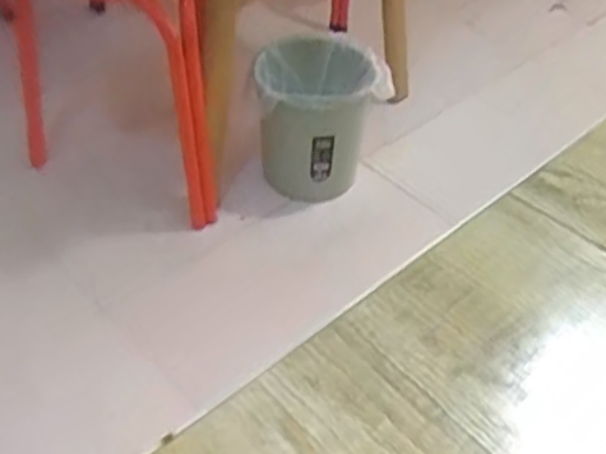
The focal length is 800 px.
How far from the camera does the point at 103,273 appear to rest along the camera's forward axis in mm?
1413

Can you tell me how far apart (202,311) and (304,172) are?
319 mm

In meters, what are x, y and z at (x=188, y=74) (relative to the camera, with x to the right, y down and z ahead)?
(-0.194, -0.257, 1.358)

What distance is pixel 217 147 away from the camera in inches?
59.78

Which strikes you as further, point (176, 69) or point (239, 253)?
point (239, 253)

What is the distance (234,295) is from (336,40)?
53.3cm

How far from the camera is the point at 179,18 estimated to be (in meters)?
1.27

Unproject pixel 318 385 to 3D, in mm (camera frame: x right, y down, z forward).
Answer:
(7, 70, 354)

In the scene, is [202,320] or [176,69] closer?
[176,69]

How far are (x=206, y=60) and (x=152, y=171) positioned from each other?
242 millimetres

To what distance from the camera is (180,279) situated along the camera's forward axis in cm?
145.9

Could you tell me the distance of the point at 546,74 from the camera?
1864mm

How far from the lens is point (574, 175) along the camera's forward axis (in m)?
0.46

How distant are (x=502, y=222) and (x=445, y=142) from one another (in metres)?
1.21

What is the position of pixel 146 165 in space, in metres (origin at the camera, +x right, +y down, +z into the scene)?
(-0.285, -0.113, 1.469)

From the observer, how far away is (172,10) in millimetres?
1249

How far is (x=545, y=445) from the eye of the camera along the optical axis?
0.33 m

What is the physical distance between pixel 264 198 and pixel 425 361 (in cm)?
116.7

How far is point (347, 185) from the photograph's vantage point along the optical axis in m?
1.56

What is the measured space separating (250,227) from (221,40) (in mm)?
355
